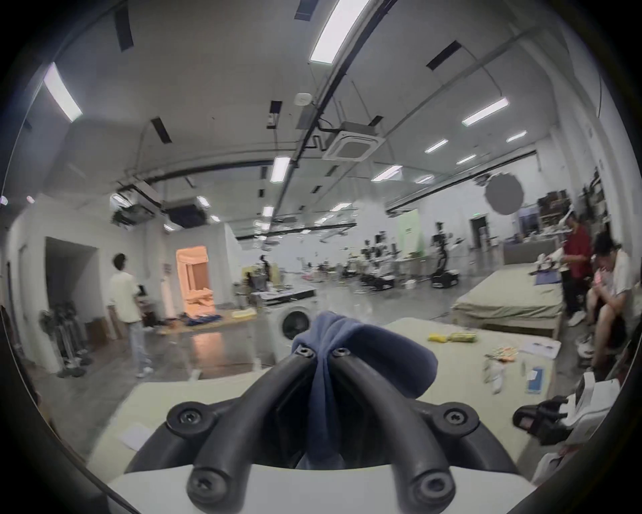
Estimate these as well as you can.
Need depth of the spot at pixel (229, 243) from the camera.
650.9 cm
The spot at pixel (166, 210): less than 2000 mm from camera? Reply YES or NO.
NO
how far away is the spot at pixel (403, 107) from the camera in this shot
433.4 cm
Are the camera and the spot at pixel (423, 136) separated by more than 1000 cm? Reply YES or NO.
NO
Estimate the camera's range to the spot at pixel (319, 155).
692.3 cm
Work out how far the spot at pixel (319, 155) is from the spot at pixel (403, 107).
375.6 cm
